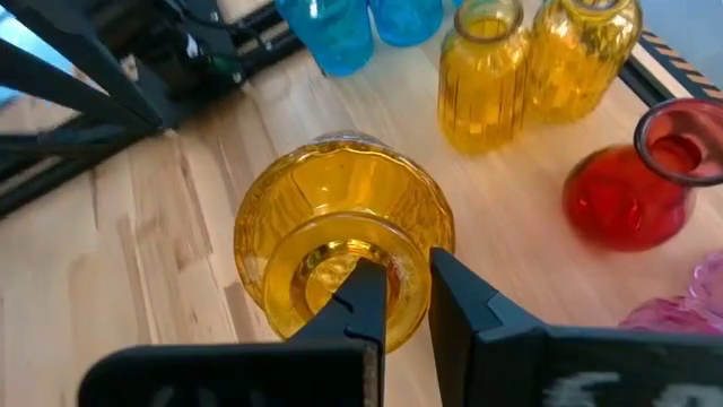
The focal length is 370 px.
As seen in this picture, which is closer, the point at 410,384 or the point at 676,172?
the point at 676,172

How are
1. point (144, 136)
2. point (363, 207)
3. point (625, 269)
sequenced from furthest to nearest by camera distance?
point (144, 136), point (625, 269), point (363, 207)

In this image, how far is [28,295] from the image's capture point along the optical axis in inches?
16.17

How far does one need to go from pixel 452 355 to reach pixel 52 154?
506mm

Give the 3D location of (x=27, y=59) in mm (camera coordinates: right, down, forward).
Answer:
(-114, -48, 122)

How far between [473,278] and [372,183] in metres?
0.05

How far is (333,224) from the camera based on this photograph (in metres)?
0.10

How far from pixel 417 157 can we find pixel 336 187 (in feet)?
0.65

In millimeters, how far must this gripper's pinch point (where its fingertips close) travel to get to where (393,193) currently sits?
23

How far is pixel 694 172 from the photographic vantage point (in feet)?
0.53

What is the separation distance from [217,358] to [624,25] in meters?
0.26

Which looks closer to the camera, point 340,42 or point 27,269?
point 340,42

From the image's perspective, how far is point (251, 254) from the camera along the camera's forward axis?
120mm

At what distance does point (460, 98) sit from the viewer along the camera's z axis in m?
0.24

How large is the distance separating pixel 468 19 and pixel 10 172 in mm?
576

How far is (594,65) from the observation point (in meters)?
0.22

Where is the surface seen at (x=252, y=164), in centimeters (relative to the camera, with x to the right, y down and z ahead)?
(-12.5, -4.2, 39.3)

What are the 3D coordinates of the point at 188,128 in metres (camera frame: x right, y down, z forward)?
(-0.215, -0.089, 0.431)

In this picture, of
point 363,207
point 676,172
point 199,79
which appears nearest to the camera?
point 363,207

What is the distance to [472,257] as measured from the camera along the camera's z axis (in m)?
0.27

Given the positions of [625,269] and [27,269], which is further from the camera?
[27,269]

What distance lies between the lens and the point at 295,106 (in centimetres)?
40.2

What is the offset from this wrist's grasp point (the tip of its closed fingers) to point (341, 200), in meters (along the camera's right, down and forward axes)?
(-0.019, -0.019, 0.007)

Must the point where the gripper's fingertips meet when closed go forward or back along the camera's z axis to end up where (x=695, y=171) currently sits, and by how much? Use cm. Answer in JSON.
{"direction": "forward", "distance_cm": 5.3}

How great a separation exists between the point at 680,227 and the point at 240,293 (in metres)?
0.34

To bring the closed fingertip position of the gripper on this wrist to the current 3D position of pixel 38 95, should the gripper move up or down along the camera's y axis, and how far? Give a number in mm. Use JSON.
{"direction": "up", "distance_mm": 56}

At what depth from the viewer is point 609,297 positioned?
0.24 metres
